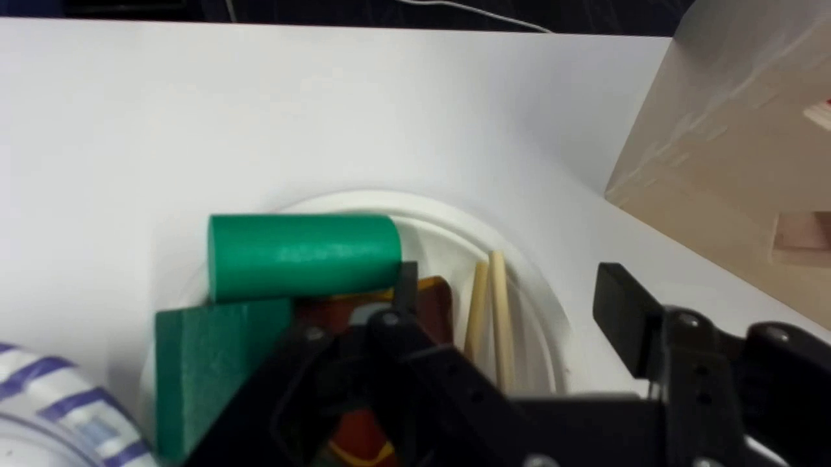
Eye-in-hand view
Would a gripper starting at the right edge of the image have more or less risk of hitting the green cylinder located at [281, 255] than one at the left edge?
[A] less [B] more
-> A
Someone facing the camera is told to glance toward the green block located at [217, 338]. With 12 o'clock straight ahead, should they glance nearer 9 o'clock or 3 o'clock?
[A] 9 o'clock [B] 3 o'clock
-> B
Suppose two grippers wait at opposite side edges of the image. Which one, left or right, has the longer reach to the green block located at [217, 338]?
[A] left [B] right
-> B
